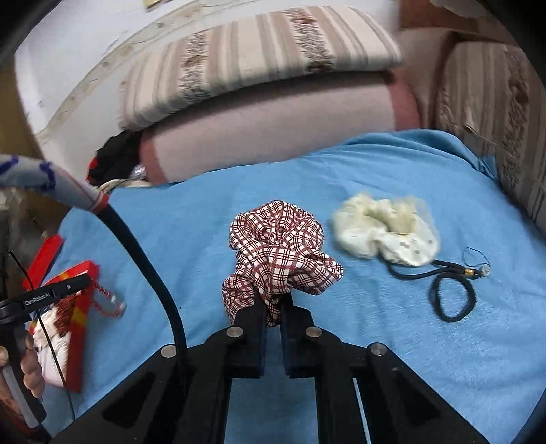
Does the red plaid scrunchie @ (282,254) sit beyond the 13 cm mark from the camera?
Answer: No.
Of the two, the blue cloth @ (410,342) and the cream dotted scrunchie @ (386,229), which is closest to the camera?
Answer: The blue cloth.
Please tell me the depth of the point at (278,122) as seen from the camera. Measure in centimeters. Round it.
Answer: 44 cm.
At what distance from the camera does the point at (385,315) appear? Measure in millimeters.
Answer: 177 mm.
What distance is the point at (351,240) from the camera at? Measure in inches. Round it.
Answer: 8 in.
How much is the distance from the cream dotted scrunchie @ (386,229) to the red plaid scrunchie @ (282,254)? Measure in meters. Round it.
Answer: 0.16 m.
